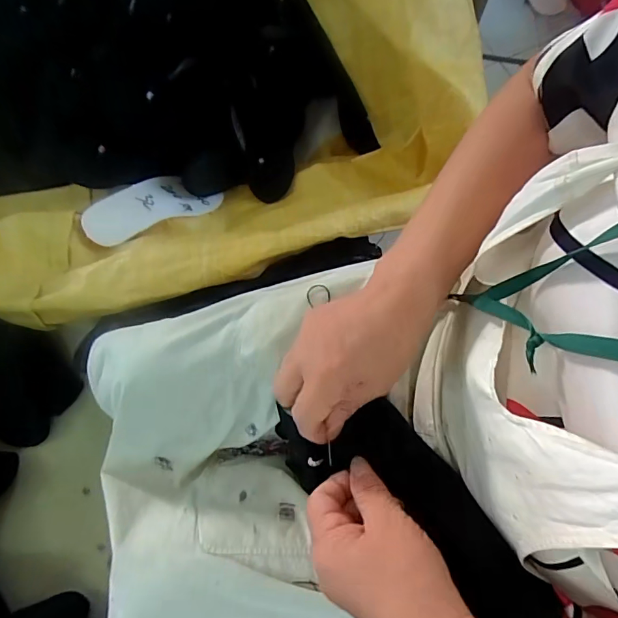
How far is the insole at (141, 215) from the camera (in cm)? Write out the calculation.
Opposite edges: (89, 239), (221, 193)
Real size ≈ 25.3 cm
Apparent size = √((221 - 89)² + (239 - 193)²) = 140 px
Focal length ≈ 450 px
Distance = focal length · real size / apparent size = 450 · 25.3 / 140 = 81.3 cm
